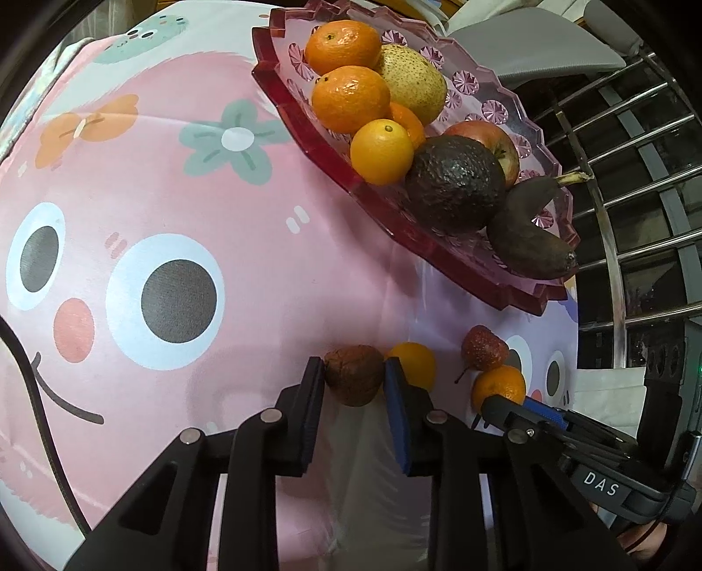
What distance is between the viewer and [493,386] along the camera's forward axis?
0.506 ft

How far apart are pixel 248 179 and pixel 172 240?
0.180 feet

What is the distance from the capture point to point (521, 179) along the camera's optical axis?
0.200 meters

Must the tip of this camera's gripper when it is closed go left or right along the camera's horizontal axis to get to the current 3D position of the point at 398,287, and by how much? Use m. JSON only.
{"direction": "right", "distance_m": 0.030}

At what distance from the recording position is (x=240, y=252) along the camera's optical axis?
12.9 centimetres

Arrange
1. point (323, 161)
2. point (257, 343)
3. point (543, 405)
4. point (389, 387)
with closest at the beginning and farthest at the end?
1. point (323, 161)
2. point (389, 387)
3. point (257, 343)
4. point (543, 405)

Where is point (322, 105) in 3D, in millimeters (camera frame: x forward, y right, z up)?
(106, -13, 93)

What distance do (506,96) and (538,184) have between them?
12.4 centimetres

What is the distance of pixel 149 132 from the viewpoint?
113mm

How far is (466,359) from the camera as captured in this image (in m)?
0.169

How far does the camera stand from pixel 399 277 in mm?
164

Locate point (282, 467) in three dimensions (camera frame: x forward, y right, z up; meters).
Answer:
(0.063, -0.019, -0.047)

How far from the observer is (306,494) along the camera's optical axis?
0.394ft

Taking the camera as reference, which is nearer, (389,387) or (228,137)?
(389,387)

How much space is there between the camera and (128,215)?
106 mm

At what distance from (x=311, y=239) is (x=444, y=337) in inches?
4.15

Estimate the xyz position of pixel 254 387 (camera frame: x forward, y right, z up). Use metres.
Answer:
(0.122, -0.046, -0.043)

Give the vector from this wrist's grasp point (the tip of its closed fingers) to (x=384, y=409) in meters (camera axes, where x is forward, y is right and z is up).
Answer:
(0.016, 0.020, -0.029)

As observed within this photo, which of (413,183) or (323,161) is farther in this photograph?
(413,183)

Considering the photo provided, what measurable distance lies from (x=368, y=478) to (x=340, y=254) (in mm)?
134

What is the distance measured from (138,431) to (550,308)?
0.369m

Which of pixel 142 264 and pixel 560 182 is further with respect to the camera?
pixel 560 182

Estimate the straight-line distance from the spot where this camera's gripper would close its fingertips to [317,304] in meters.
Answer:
0.037

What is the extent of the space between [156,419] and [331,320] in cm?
10.8

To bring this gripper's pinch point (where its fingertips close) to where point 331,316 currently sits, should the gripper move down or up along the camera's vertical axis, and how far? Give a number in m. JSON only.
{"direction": "up", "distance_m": 0.025}

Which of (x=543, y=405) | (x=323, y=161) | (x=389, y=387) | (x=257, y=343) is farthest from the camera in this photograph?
(x=543, y=405)

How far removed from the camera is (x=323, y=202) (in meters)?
0.153
